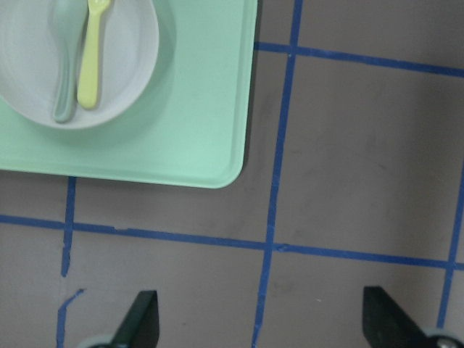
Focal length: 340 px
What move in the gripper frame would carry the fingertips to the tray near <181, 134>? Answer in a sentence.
Using the gripper's own axes, the move from the fingertips to the tray near <181, 134> is 7.6 centimetres left, 8.1 centimetres up and 24.8 centimetres forward.
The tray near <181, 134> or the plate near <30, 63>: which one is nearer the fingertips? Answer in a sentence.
The tray is nearer.
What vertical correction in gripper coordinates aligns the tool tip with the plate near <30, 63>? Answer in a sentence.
Go 16.2 centimetres up.
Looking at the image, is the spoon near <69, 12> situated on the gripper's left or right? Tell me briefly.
Left for the spoon near <69, 12>.
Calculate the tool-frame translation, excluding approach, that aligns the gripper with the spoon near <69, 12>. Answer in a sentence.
Move the gripper 19.4 centimetres left and 21.4 centimetres up.
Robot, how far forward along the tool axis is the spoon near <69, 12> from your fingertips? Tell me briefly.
Approximately 22.9 centimetres.
